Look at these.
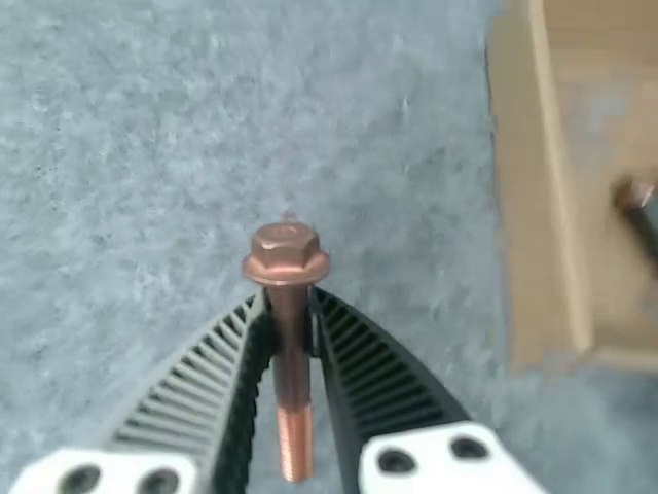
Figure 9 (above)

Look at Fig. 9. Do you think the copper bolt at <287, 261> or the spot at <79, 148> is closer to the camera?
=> the copper bolt at <287, 261>
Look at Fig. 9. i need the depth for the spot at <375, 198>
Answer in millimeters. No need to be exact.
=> 195mm
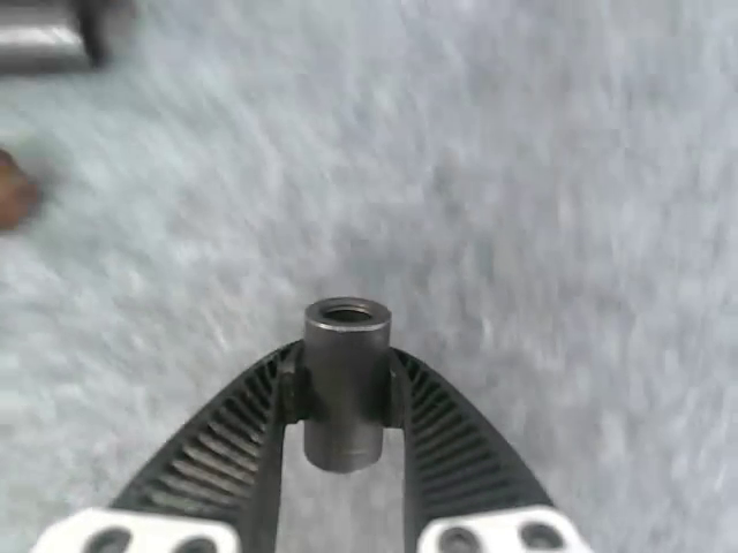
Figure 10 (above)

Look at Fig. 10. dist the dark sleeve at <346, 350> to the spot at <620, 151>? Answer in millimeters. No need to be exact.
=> 91mm
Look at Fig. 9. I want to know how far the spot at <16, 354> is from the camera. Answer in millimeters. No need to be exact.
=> 161mm
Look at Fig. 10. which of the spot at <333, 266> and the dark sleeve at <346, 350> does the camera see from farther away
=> the spot at <333, 266>
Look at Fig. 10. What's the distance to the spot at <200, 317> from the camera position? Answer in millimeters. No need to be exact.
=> 130mm
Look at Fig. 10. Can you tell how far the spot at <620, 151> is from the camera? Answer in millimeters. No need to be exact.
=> 138mm
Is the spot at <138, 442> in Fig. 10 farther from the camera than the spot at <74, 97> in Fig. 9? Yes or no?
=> no
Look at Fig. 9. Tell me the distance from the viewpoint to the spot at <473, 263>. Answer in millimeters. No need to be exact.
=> 188mm
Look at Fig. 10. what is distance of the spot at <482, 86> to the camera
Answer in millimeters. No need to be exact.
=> 132mm
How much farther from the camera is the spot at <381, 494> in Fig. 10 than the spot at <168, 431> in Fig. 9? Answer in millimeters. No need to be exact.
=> 59mm
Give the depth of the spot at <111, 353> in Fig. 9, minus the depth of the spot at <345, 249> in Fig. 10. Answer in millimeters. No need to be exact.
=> 32mm
